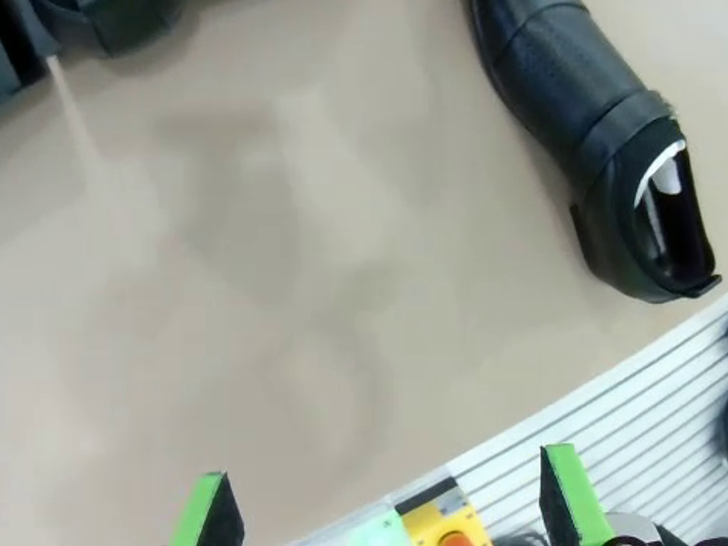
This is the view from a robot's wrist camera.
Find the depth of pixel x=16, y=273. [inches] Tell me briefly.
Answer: From where the picture was taken, pixel x=16, y=273 is about 12.5 inches away.
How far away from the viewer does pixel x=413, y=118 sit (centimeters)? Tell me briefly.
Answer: Measured from the camera, pixel x=413, y=118 is 35.3 centimeters away.
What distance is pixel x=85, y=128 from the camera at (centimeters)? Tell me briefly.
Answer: The distance from the camera to pixel x=85, y=128 is 31.1 centimeters.
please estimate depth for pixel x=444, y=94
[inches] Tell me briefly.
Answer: The distance from the camera to pixel x=444, y=94 is 13.9 inches.
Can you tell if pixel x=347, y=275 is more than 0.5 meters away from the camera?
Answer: No.
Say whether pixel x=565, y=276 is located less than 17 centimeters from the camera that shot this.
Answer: No.
